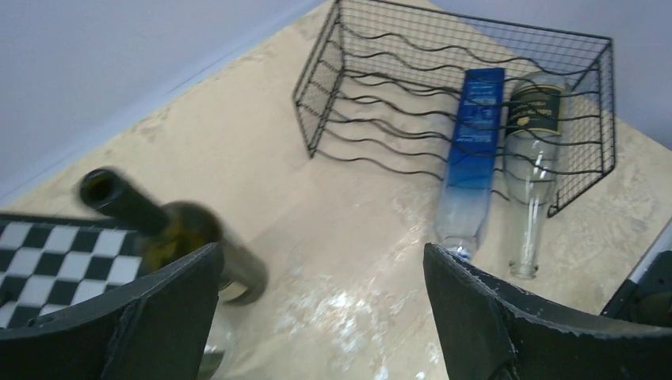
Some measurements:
Measured in 3D, the distance from the point at 222,290 to the point at 215,279 is 23.1 centimetres.
For the point at 586,335 versus the point at 378,362, closer to the camera is the point at 586,335.
The vector from the point at 588,297 to the point at 536,275 has a length of 6.7 centimetres.
